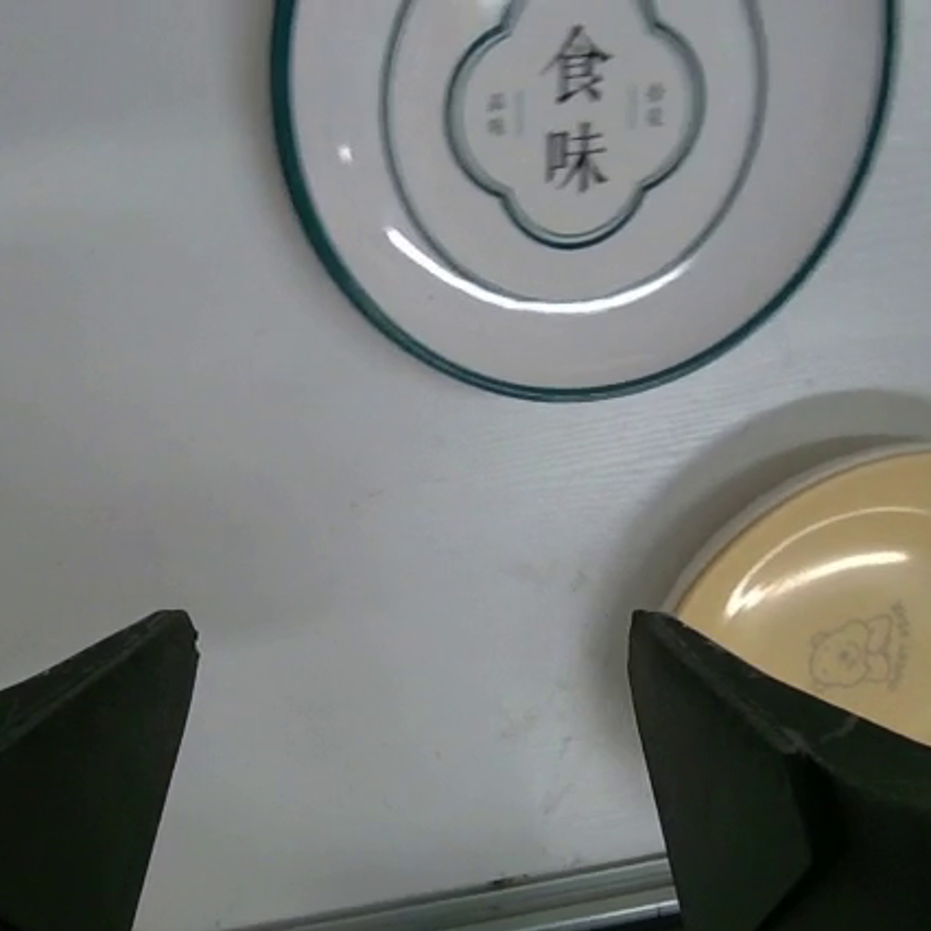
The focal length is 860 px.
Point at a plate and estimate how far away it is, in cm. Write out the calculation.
Position in the image: (567, 197)
Endpoints: (293, 199), (853, 199)
Size in pixels = 853 − 293 = 560 px
Real size ≈ 18.4 cm
Distance = focal length × real size ÷ size in pixels = 860 × 18.4 ÷ 560 = 28.3 cm
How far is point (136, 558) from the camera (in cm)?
31.1
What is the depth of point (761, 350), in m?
0.305
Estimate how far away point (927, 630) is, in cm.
36.5
